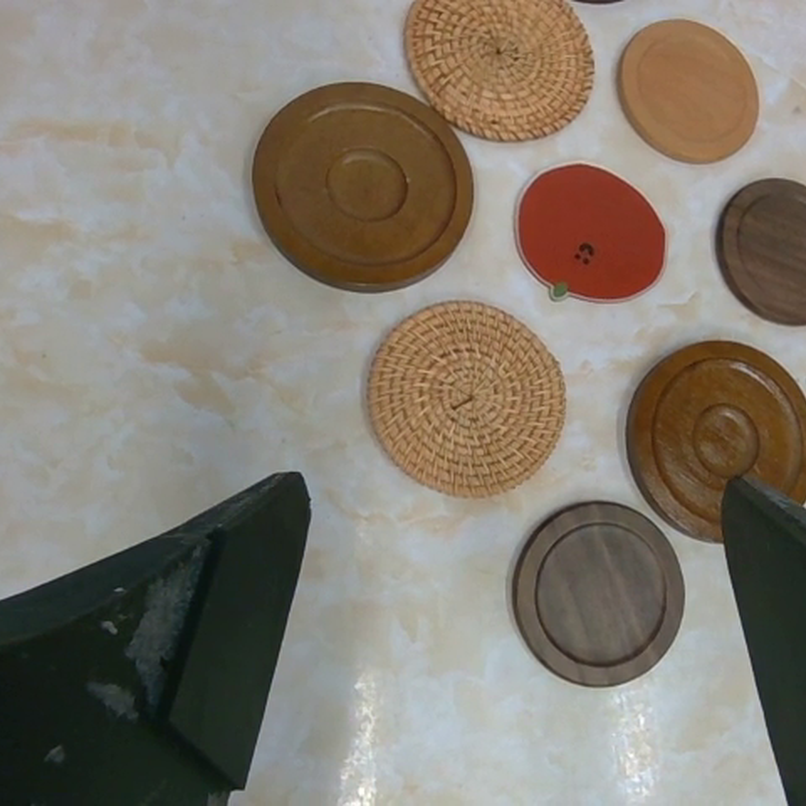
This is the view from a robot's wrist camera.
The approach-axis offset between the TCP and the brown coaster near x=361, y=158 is 9.9 inches.
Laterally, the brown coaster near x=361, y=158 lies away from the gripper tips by 3.0 inches left.
